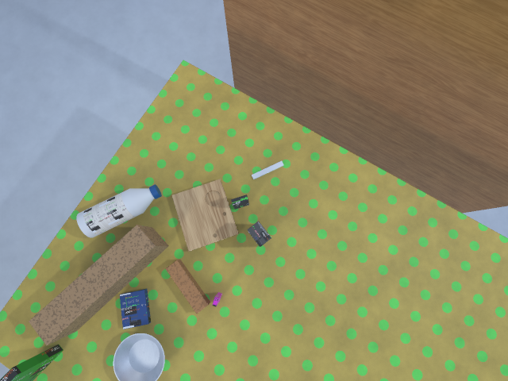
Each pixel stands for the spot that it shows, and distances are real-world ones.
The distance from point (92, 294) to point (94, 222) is 141 mm.
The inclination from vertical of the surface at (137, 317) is 90 deg.
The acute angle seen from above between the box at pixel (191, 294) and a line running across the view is 52 deg.
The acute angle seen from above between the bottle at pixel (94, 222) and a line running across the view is 27 deg.
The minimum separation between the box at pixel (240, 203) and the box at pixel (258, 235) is 48 mm.
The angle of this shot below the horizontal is 79 deg.
